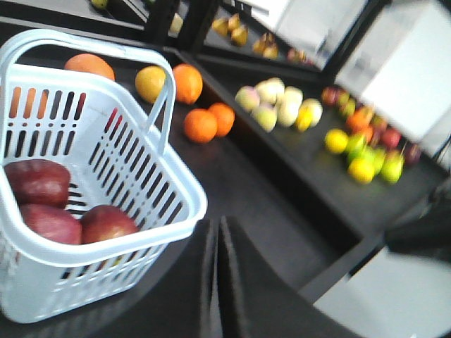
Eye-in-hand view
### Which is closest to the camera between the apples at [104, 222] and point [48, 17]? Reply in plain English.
Comparing how far the apples at [104, 222] and point [48, 17] are from the camera, the nearer is the apples at [104, 222].

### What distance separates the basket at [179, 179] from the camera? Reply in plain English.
The basket at [179, 179] sits 403 mm from the camera.

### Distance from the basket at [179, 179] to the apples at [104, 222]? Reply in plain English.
In the real scene, the apples at [104, 222] and the basket at [179, 179] are separated by 98 mm, point to point.

